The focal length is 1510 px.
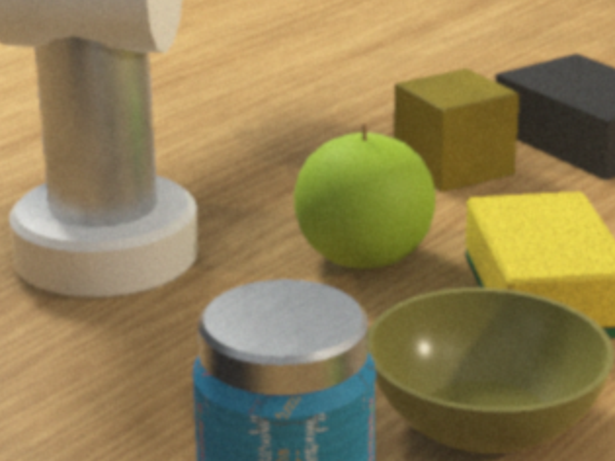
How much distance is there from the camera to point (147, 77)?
821 mm

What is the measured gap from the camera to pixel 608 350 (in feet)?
2.28

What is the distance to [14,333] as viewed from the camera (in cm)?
79.7

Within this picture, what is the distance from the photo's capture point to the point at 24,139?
1044 mm

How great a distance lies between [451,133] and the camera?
94.0 cm

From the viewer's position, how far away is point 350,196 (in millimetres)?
818

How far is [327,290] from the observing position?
1.711ft
